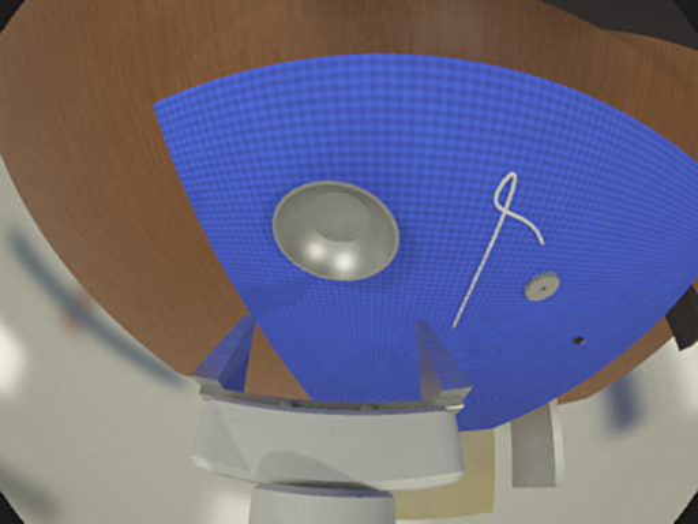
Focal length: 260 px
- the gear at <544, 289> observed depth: 26.9 cm
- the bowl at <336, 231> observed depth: 25.6 cm
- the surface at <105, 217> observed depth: 125.7 cm
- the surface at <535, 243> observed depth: 23.1 cm
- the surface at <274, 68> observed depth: 15.1 cm
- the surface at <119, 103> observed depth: 69.4 cm
